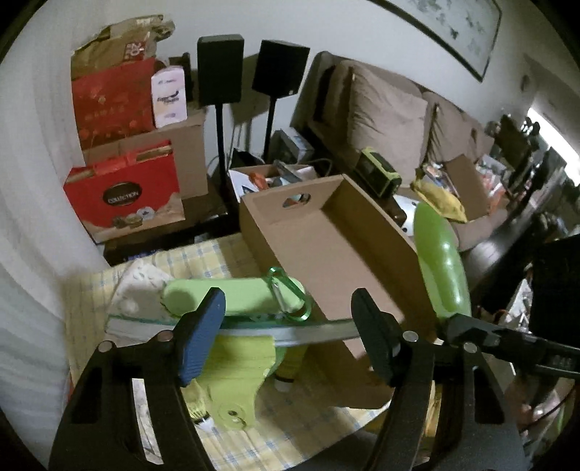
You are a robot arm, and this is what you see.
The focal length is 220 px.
What is the depth value of point x=155, y=170?
(A) 47 centimetres (B) 83 centimetres
A
Please estimate how far point x=231, y=417 lies from point x=269, y=404.
(A) 48 centimetres (B) 25 centimetres (C) 7 centimetres (D) 13 centimetres
D
Using depth, how far is point x=155, y=170 from point x=196, y=247?
(A) 26 centimetres (B) 15 centimetres (C) 45 centimetres
A
Could you estimate how far point x=231, y=417 is from the camera?
(A) 14 centimetres (B) 7 centimetres
A
From this vantage point, how far off is point x=141, y=174?
(A) 26 centimetres (B) 45 centimetres
B
depth of point x=308, y=359
(A) 16 centimetres (B) 29 centimetres (C) 51 centimetres (D) 91 centimetres
B
How much farther from the camera is point x=196, y=247 than point x=269, y=404?
(A) 30 centimetres (B) 64 centimetres (C) 14 centimetres (D) 7 centimetres
C
What is the distance between the camera and point x=378, y=324?
(A) 5 centimetres (B) 8 centimetres (C) 22 centimetres (D) 14 centimetres
B
